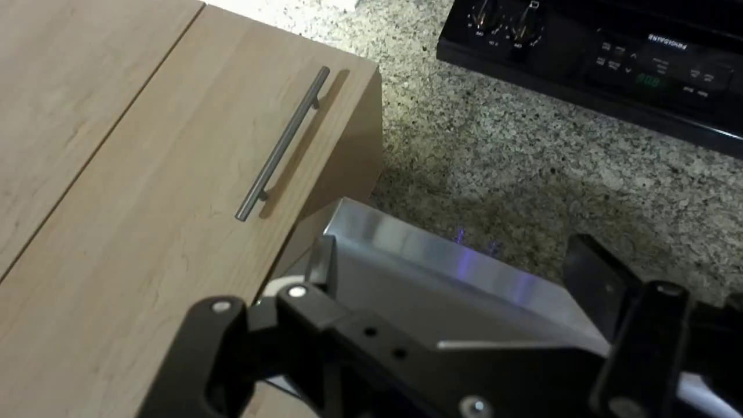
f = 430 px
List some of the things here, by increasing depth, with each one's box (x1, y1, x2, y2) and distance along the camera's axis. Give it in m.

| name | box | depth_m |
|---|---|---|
| stainless steel range hood | [263, 199, 741, 418] | 0.295 |
| light wood cabinet | [0, 7, 381, 418] | 0.439 |
| light wood cabinet | [0, 0, 202, 280] | 0.536 |
| black stove | [437, 0, 743, 158] | 0.774 |

